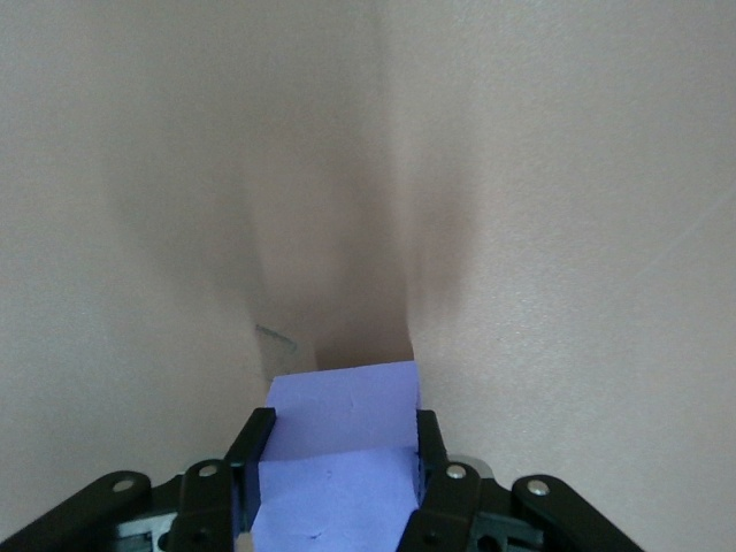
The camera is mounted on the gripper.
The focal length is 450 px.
Along the camera's viewing axis, the purple block at (340, 459) is 13.4 cm out.
Taking depth into account, the point at (29, 472) and the purple block at (340, 459) are 20.3 cm apart.
From where the picture was taken, the point at (280, 459) is about 13.4 cm away.
The straight-line distance between the point at (23, 504) and the point at (280, 459) is 20.4 cm.
The depth of the point at (23, 504) is 24.0 cm.
